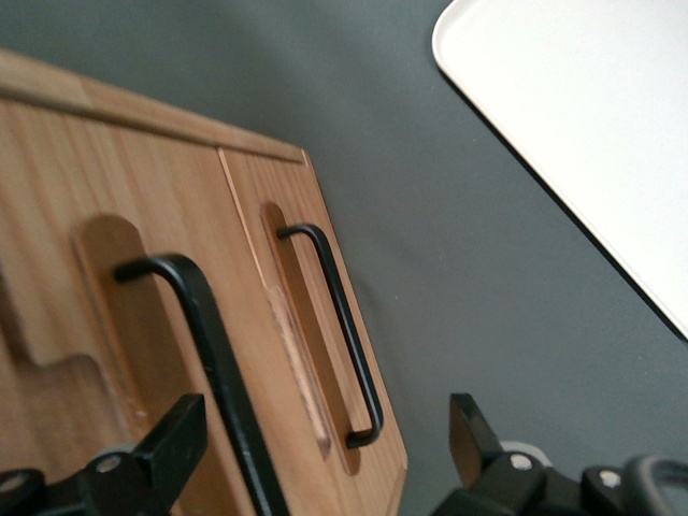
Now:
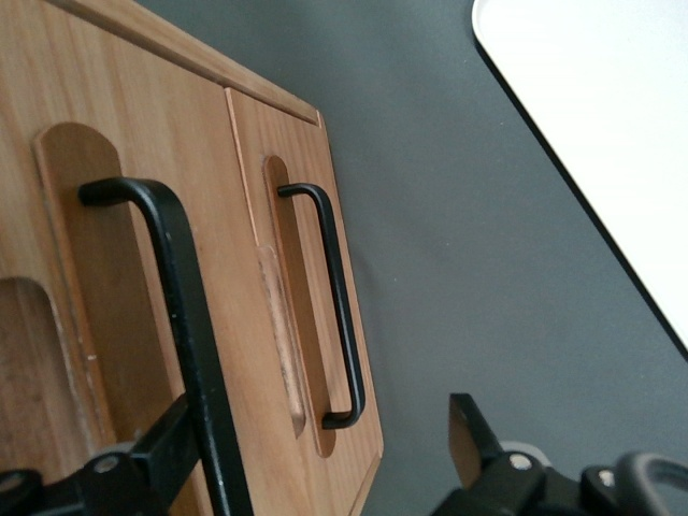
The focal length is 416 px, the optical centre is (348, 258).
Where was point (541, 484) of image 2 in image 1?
on the gripper
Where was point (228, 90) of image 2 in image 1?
[221, 152]
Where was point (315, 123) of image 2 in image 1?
[301, 162]
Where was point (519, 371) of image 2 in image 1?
[525, 368]
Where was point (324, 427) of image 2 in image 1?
[348, 447]
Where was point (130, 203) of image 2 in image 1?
[155, 275]
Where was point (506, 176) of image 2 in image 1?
[486, 188]
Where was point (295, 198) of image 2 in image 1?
[293, 238]
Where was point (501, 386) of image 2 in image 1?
[510, 385]
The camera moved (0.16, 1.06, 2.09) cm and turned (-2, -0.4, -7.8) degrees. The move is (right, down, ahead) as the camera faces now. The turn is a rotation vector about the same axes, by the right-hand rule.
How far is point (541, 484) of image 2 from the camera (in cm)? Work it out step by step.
Match in image 1: it moves with the camera, so can't triangulate
Depth by eye ≈ 8.8 cm
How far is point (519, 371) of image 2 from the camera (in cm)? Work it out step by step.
Match in image 1: (525, 368)
Lens distortion: small
Without the rotation = (525, 368) rotated by (2, 0.4, 7.8) degrees = (511, 376)
Disparity in x = 511 − 519 = -8 px, too small to triangulate
Depth by eye ≈ 36.6 cm
